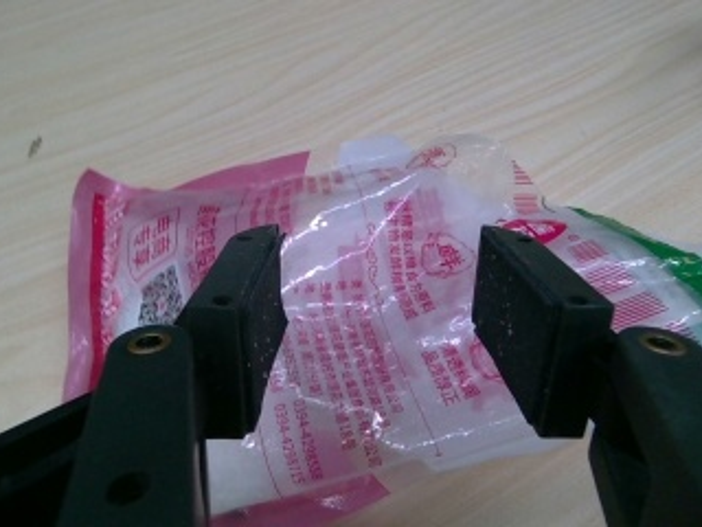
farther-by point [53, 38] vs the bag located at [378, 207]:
156 mm.
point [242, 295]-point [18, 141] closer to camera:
Point [242, 295].
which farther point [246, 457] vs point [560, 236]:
Point [560, 236].
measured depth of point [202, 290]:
79 mm.
